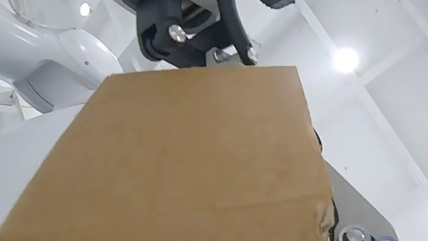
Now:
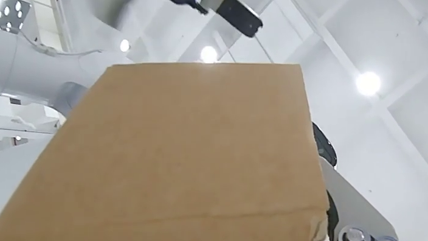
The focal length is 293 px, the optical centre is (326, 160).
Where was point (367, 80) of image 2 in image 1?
[345, 57]
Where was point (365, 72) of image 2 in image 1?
[343, 48]
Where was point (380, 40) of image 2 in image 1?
[359, 15]
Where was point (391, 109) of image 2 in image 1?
[368, 88]
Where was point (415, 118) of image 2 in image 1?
[391, 97]
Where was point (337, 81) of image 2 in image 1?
[314, 57]
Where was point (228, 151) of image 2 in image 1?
moved
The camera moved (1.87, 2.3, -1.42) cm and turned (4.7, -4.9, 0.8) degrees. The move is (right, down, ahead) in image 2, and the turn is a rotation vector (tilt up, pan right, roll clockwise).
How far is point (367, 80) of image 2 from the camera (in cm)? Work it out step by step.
Match in image 1: (345, 57)
Lens distortion: small
With the camera's turn undone = (345, 57) rotated by (-4.7, 4.9, -0.8) degrees = (368, 82)
Shift in y = 82 − 80 = 2 px, too small to triangulate
Depth by eye ≈ 536.7 cm
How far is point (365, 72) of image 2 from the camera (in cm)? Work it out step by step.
Match in image 1: (343, 48)
Lens distortion: small
With the camera's turn undone = (343, 48) rotated by (-4.7, 4.9, -0.8) degrees = (366, 74)
Shift in y = 74 − 72 = 2 px, too small to triangulate
Depth by eye ≈ 542.0 cm
